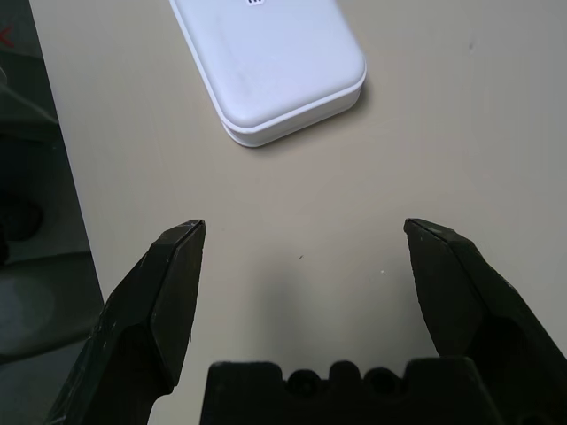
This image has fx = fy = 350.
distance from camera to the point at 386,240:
201 mm
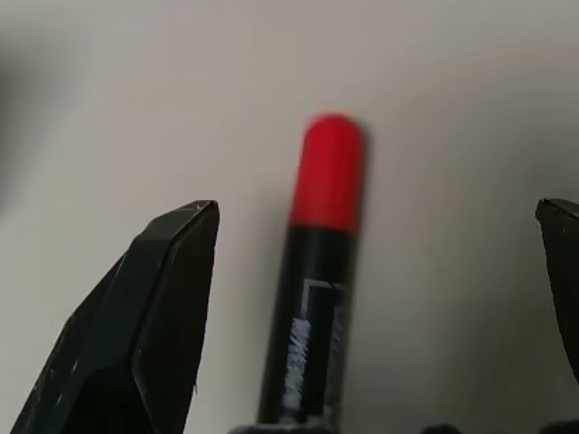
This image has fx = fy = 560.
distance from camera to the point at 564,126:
151 mm
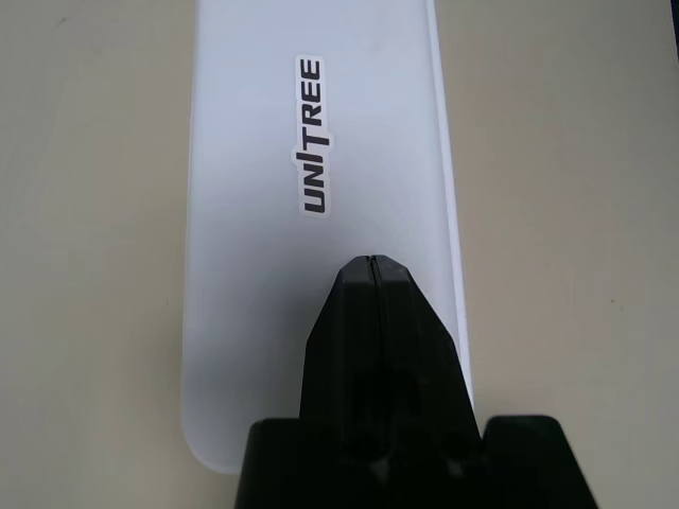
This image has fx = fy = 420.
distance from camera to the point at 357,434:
65 mm
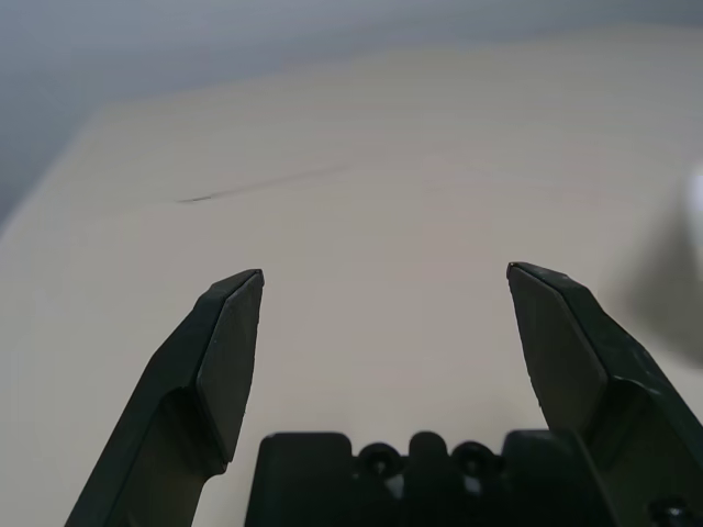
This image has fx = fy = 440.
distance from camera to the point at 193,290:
330 mm
